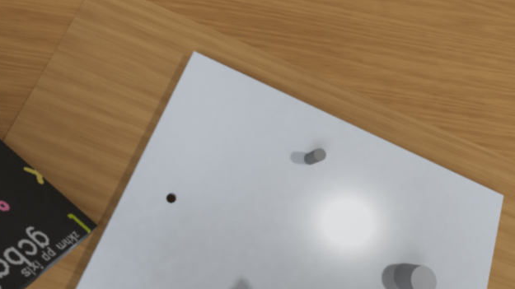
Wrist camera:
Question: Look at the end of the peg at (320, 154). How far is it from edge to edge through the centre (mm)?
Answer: 6 millimeters

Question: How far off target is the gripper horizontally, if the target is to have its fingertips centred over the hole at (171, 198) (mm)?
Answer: 42 millimeters

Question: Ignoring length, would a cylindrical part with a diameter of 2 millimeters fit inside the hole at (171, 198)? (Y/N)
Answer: Y

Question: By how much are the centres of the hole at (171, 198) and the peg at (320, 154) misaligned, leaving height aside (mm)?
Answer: 70 millimeters

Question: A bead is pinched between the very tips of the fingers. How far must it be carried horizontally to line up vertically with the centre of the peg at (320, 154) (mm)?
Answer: 70 millimeters

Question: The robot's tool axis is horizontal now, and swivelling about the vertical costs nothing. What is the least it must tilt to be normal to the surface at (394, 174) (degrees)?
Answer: 90°

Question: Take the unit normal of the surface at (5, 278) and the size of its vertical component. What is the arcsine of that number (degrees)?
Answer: 27°

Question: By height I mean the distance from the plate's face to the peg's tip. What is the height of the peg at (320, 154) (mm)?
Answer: 14 millimeters

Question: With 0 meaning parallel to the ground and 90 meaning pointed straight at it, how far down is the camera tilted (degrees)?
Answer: 73°

